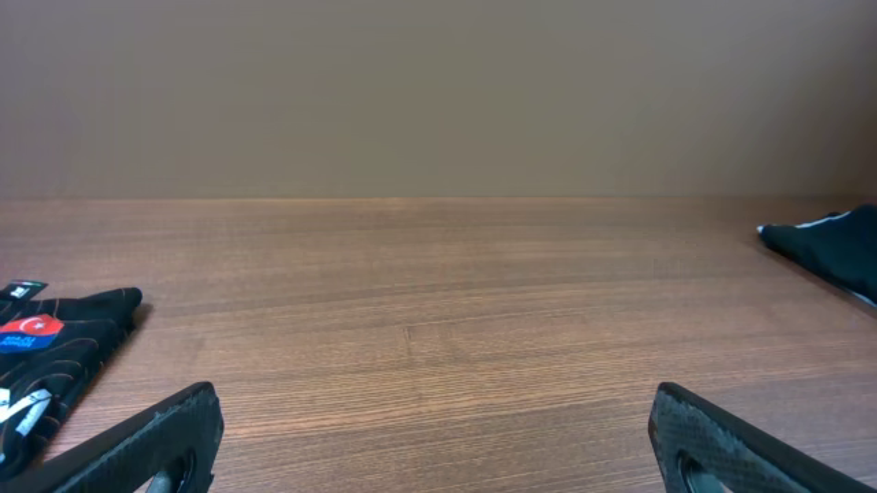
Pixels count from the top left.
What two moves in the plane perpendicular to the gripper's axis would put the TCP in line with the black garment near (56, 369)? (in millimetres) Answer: Go 251 millimetres to the left and 126 millimetres down.
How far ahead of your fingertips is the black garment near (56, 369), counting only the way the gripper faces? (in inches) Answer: I'd say 6.0 inches.
